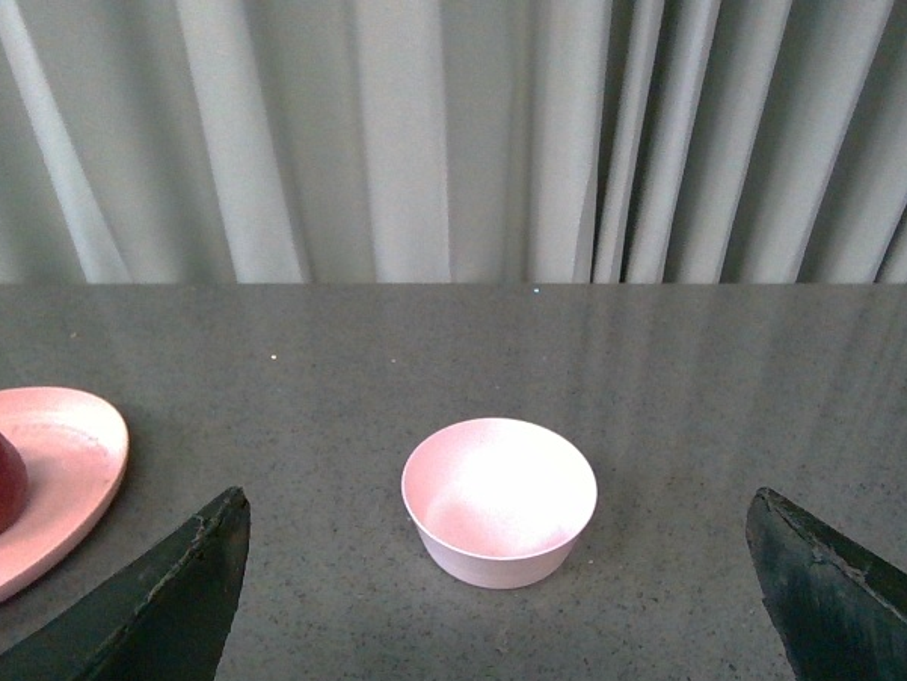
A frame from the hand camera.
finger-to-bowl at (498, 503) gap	33.6 centimetres
